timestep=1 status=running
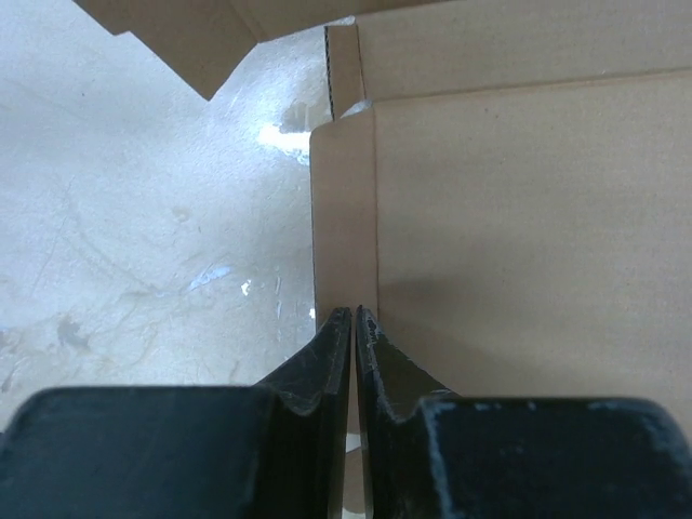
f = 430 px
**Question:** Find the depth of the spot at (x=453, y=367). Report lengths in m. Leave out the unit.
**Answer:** 0.16

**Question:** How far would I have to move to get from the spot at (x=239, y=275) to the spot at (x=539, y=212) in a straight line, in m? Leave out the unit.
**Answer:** 0.12

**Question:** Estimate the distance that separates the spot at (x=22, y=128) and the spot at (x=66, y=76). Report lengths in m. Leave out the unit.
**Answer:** 0.04

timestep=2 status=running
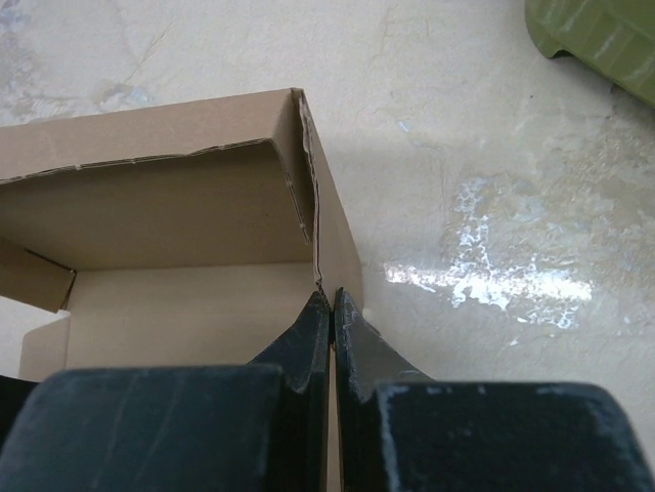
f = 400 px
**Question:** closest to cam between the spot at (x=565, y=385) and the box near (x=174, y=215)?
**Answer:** spot at (x=565, y=385)

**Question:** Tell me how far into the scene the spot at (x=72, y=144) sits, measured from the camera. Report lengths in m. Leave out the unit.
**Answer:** 0.15

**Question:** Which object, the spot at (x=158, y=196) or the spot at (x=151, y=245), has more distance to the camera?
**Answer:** spot at (x=151, y=245)

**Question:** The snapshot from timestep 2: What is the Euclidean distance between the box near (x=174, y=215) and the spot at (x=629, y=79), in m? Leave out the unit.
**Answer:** 0.23

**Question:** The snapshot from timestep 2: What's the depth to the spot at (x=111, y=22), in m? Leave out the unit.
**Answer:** 0.31

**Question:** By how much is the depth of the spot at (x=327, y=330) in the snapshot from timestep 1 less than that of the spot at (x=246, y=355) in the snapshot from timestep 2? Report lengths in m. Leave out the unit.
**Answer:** 0.12

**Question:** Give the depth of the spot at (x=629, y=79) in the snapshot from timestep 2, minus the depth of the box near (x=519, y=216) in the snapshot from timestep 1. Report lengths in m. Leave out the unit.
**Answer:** 0.04

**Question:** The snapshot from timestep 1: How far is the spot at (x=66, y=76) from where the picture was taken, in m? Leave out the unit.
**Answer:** 0.21

